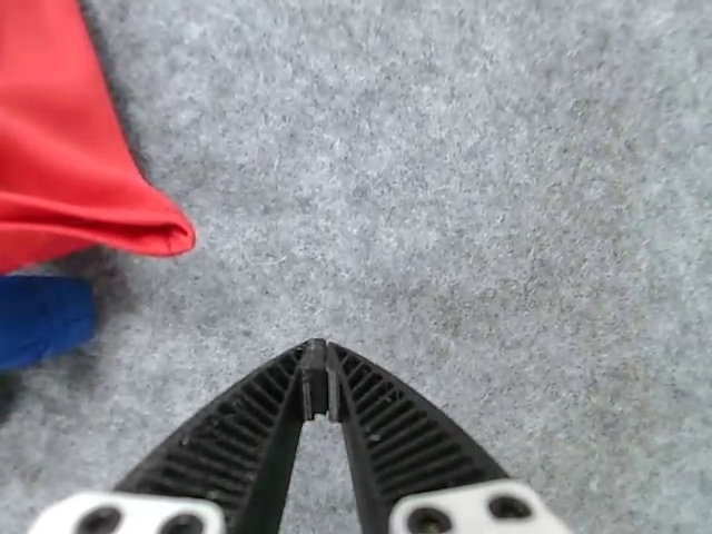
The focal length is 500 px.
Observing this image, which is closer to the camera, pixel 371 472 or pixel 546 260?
pixel 371 472

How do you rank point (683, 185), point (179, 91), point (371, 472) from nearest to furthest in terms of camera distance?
point (371, 472), point (179, 91), point (683, 185)

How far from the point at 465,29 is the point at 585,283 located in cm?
8.9

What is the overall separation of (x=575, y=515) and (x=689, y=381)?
0.195ft

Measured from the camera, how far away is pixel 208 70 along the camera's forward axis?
0.15 meters

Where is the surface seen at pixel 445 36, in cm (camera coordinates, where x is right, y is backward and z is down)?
(3.1, -15.5, -6.9)

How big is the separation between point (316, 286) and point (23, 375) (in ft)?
0.28

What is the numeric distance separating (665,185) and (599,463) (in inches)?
3.72

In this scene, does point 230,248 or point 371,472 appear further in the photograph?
point 230,248

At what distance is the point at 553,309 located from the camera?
0.539 feet

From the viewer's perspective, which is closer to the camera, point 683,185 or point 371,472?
point 371,472

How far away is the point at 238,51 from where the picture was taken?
0.15m

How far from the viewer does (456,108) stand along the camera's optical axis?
15.6cm

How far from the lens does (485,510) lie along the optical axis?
0.07 meters

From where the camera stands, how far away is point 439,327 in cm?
15.9

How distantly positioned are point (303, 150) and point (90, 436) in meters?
0.10

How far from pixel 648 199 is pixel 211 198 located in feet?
0.46

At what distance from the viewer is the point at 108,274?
0.478 ft

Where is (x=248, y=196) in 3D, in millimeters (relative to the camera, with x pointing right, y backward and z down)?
(-28, -149, -19)

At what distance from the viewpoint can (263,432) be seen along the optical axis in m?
0.10

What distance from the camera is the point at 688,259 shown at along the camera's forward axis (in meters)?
0.17

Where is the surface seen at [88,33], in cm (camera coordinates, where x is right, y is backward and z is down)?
(-7.1, -14.1, -6.3)

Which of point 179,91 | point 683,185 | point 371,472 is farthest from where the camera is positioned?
point 683,185
